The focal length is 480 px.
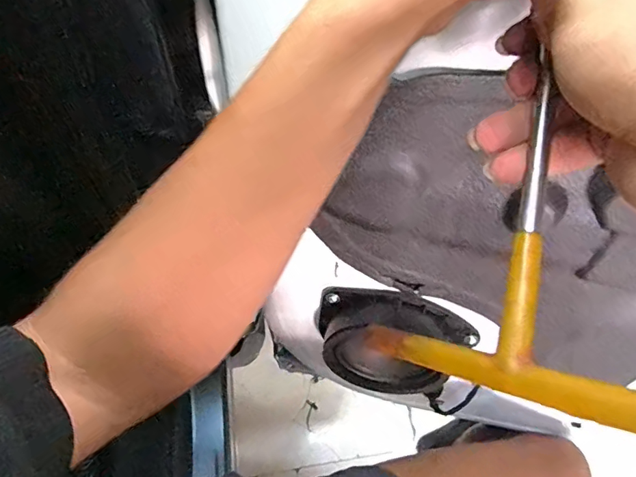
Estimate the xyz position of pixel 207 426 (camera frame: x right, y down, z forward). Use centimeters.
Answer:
(-14.8, 25.3, 64.3)

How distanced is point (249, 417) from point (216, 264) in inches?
40.10

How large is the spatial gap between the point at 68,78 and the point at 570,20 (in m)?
0.360

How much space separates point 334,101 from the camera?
0.186 meters

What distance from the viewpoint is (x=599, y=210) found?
1.113 ft

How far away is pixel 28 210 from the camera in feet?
1.221

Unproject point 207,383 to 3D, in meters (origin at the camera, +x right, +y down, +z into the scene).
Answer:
(-0.153, 0.201, 0.662)

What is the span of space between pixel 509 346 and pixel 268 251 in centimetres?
11.0

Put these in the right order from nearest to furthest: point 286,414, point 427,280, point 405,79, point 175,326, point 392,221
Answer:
point 175,326 < point 405,79 < point 392,221 < point 427,280 < point 286,414

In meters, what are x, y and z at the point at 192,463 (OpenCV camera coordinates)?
(-0.163, 0.293, 0.623)

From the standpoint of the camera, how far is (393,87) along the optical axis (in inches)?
11.85

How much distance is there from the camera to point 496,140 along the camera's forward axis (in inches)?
8.33

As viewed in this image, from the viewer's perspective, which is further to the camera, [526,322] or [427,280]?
[427,280]

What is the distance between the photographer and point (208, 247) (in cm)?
21.1

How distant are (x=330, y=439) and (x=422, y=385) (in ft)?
2.061

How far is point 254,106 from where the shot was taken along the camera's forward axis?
0.190m

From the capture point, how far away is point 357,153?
0.329 m

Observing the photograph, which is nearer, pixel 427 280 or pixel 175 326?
pixel 175 326

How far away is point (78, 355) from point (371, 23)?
0.640 ft

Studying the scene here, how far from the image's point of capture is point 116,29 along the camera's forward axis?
38.4 cm

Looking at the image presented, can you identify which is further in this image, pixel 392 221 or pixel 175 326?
pixel 392 221

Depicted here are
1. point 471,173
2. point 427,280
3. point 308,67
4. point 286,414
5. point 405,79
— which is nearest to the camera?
point 308,67

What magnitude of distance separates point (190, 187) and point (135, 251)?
0.132 feet
